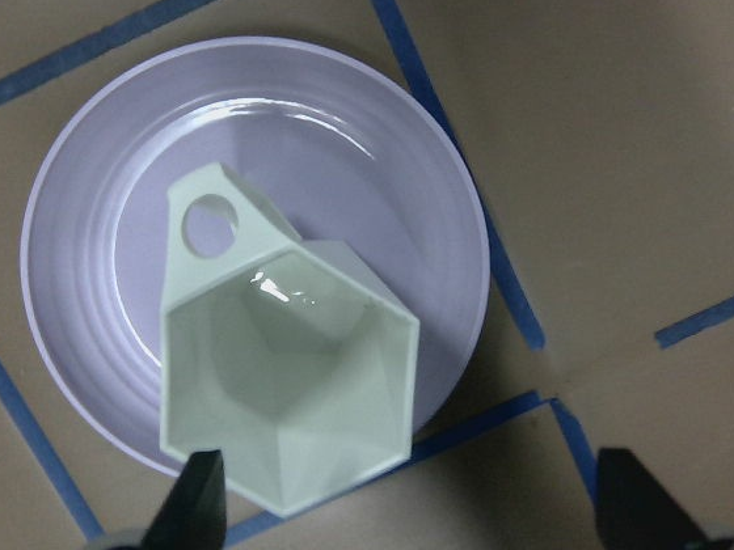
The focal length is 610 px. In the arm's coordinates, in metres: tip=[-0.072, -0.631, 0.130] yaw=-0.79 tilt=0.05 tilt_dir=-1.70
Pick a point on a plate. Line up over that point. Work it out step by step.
Plate: at (358, 166)
Going straight down, the gripper lands at: (403, 412)
Offset right in the picture ≈ -0.011 m
Offset up in the picture ≈ 0.073 m
Picture right, in the arm's axes = (cos(yaw), sin(yaw)) = (cos(-0.79), sin(-0.79)) = (0.704, -0.710)
Picture up, in the arm's axes = (-sin(yaw), cos(yaw)) = (0.710, 0.704)
Move = offset right · picture right + offset up · picture up = -0.011 · (0.704, -0.710) + 0.073 · (0.710, 0.704) = (0.044, 0.059) m
Target = tip + move = (-0.072, -0.631) + (0.044, 0.059) = (-0.028, -0.572) m
Length of the move = √(0.044² + 0.059²) = 0.074 m
Lined up to begin with (within 0.02 m)? 0.074 ≥ 0.02, so no
